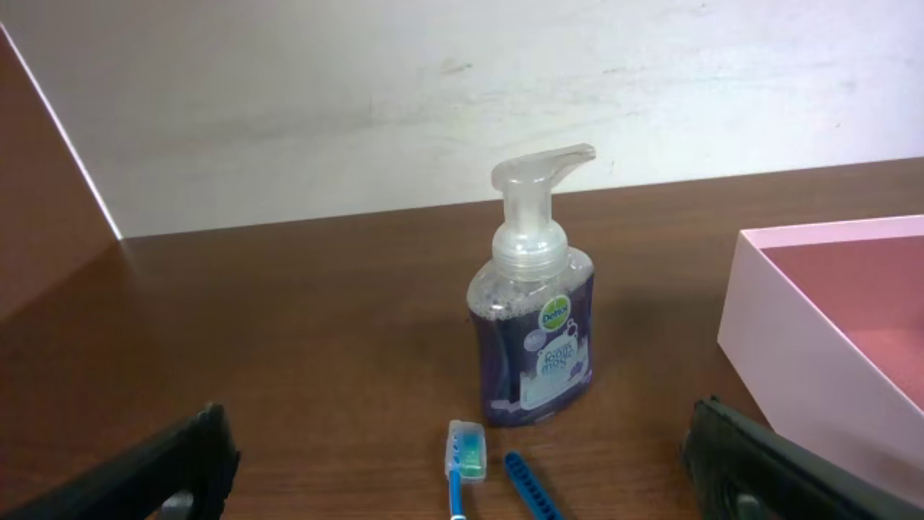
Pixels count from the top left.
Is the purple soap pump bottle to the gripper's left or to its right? right
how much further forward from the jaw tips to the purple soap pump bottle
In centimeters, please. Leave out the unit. 15
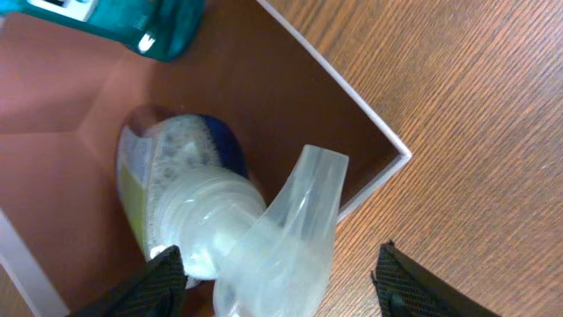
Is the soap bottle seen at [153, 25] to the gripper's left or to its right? left
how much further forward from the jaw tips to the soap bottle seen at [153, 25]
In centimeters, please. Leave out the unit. 12
